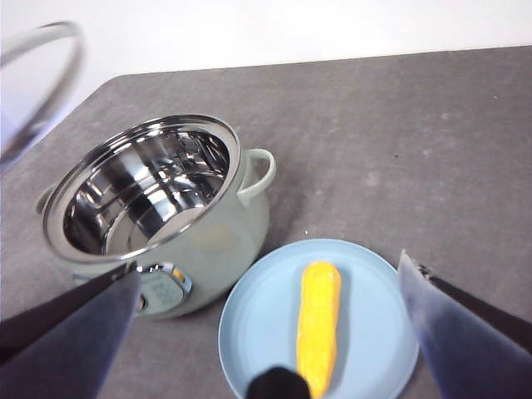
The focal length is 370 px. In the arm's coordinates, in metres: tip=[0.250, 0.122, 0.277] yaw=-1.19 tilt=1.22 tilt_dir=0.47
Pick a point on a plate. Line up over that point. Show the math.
Plate: pixel (258, 332)
Where the gripper would land: below the image
Offset right in the image ≈ -0.073 m
Offset up in the image ≈ 0.121 m
Image right, in the arm's axes = (cos(yaw), sin(yaw)) = (cos(-1.19), sin(-1.19)) = (0.372, -0.928)
Image up, in the arm's axes = (-sin(yaw), cos(yaw)) = (0.928, 0.372)
Move = offset right * image right + offset up * image up = -0.073 * (0.372, -0.928) + 0.121 * (0.928, 0.372) = (0.085, 0.113) m
New position = tip + move = (0.250, 0.122) + (0.085, 0.113) = (0.335, 0.235) m
Length of the move = sqrt(0.085^2 + 0.113^2) = 0.141 m
Already lined up (within 0.02 m)? 0.141 >= 0.02, so no
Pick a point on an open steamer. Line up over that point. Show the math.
Open steamer: pixel (224, 224)
Where the gripper would land: below the image
Offset right in the image ≈ -0.086 m
Offset up in the image ≈ 0.185 m
Image right, in the arm's axes = (cos(yaw), sin(yaw)) = (cos(-1.19), sin(-1.19)) = (0.372, -0.928)
Image up, in the arm's axes = (-sin(yaw), cos(yaw)) = (0.928, 0.372)
Move = offset right * image right + offset up * image up = -0.086 * (0.372, -0.928) + 0.185 * (0.928, 0.372) = (0.140, 0.149) m
New position = tip + move = (0.250, 0.122) + (0.140, 0.149) = (0.390, 0.271) m
Length of the move = sqrt(0.140^2 + 0.149^2) = 0.204 m
Already lined up (within 0.02 m)? 0.204 >= 0.02, so no
